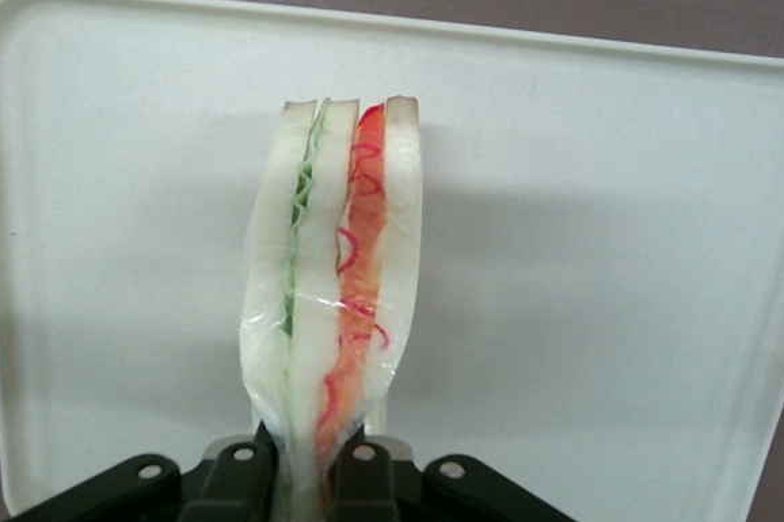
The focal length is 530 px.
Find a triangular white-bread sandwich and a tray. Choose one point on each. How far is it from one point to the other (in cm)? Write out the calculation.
Triangular white-bread sandwich: pixel (335, 224), depth: about 13.9 cm
Tray: pixel (597, 351), depth: about 25.9 cm
Gap across the image: about 13.7 cm
Depth gap = 25.9 - 13.9 = 12.0 cm
Distance = sqrt(gap across the image^2 + depth gap^2) = sqrt(13.7^2 + 12.0^2) = 18.2 cm
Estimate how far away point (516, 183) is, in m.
0.237
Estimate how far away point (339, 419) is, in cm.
12.3
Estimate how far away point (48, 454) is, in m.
0.262
